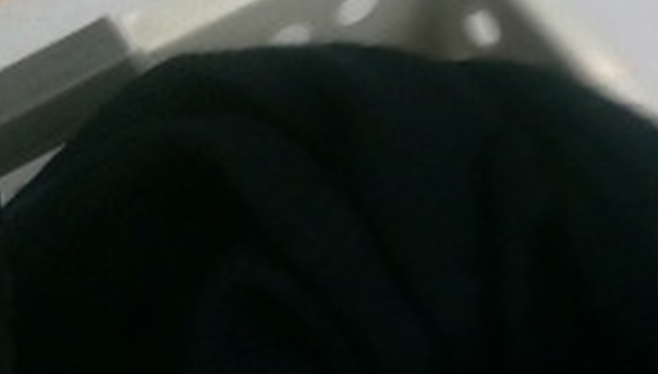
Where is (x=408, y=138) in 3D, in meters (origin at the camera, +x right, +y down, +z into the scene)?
(0.012, -0.008, 0.124)

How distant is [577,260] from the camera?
115 mm

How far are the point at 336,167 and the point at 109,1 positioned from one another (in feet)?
0.465

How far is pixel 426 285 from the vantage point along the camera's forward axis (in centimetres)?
12.0

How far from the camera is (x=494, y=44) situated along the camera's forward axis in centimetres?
14.5

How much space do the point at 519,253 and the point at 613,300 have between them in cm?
1.5

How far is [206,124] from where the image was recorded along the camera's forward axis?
0.124m

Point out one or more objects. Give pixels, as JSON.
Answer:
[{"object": "black garment", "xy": [408, 339]}]

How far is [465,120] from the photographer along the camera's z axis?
4.95 inches

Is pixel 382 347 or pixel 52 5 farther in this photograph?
pixel 52 5

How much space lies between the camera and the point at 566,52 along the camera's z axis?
131 millimetres

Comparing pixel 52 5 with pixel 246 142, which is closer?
pixel 246 142

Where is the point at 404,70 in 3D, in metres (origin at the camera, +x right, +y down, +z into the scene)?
(0.013, -0.019, 0.131)

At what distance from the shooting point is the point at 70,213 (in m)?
0.118

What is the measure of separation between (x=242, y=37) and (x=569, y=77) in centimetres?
5.7

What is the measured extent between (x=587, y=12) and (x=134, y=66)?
0.147 meters

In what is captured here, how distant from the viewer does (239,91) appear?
12.6 cm
